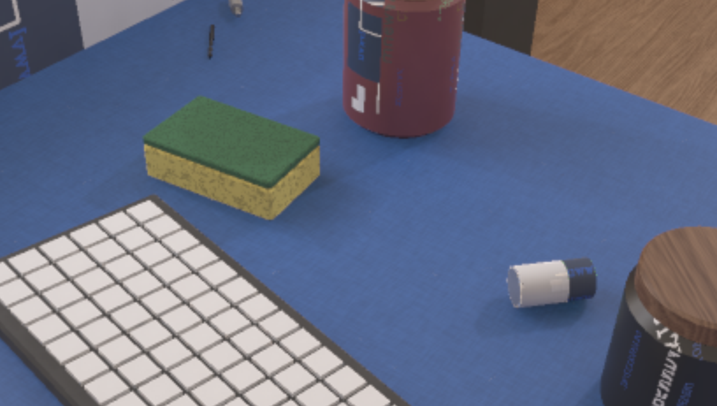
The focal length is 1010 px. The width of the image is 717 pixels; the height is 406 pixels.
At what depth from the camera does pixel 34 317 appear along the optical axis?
1.896ft

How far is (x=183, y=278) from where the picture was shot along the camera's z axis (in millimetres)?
610

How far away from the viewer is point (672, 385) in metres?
0.490

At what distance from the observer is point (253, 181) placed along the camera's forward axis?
0.664 metres

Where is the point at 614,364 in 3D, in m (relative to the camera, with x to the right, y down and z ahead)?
(0.136, 0.086, 0.526)

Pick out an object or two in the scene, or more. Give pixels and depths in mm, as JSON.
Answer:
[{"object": "jar", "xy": [696, 341], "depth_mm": 472}, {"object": "battery", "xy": [552, 282], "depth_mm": 603}]

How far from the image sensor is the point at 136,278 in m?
0.605

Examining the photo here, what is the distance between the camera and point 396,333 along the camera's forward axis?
597mm

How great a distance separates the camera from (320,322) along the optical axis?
0.603 m

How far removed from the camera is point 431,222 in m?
0.683
